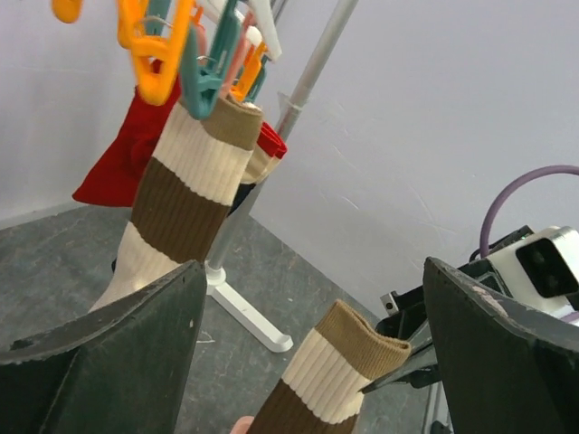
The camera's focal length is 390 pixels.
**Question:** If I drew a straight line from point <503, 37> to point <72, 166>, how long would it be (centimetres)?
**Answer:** The distance of point <503, 37> from point <72, 166> is about 77.2 cm.

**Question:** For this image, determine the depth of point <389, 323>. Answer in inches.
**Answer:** Point <389, 323> is at a depth of 12.1 in.

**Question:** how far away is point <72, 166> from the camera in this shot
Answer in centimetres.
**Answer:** The distance from the camera to point <72, 166> is 67.1 cm.

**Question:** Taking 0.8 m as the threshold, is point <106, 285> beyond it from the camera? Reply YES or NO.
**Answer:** NO

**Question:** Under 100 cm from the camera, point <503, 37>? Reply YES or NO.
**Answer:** YES

